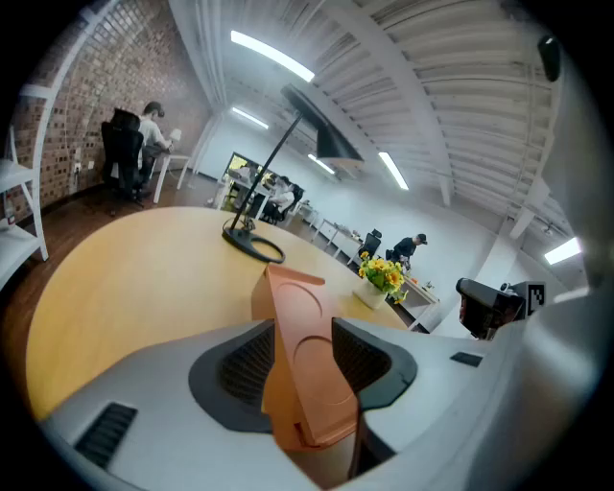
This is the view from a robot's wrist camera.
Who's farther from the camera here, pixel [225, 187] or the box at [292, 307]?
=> Pixel [225, 187]
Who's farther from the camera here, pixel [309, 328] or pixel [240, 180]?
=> Pixel [240, 180]
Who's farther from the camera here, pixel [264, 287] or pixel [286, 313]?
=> Pixel [264, 287]
